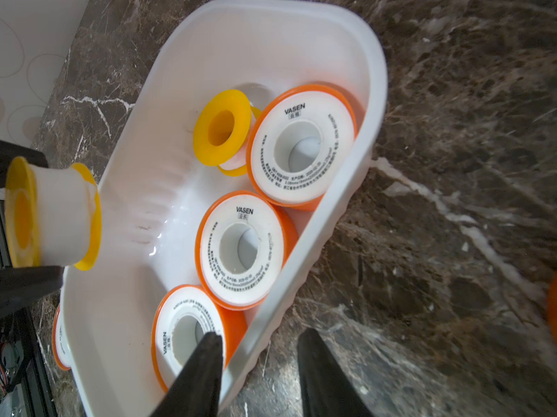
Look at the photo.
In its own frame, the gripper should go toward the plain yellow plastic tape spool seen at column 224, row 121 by 1.2 inches left and 2.4 inches up.
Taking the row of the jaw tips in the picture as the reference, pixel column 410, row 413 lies below it.
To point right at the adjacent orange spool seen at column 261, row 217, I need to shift 0.0 inches right and 0.6 inches up.
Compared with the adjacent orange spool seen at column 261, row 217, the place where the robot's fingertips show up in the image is lower.
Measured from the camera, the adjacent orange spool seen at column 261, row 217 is 5.9 inches away.
